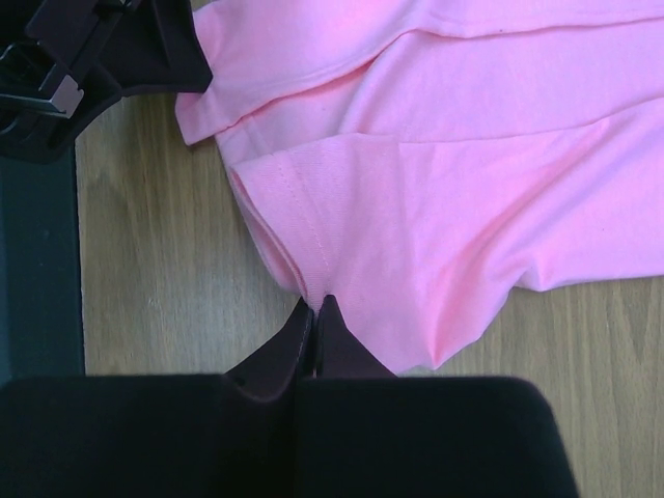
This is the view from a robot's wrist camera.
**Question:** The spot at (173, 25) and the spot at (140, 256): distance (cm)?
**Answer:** roughly 11.9 cm

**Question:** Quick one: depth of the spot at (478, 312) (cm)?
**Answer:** roughly 20.4 cm

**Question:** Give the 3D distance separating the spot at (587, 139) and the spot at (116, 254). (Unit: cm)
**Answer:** roughly 26.6 cm

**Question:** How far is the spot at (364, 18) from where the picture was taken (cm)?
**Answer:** roughly 21.5 cm

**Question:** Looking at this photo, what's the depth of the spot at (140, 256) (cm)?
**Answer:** roughly 22.6 cm

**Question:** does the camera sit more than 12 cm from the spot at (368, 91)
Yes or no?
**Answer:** yes

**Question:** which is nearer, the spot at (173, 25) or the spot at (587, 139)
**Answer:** the spot at (173, 25)

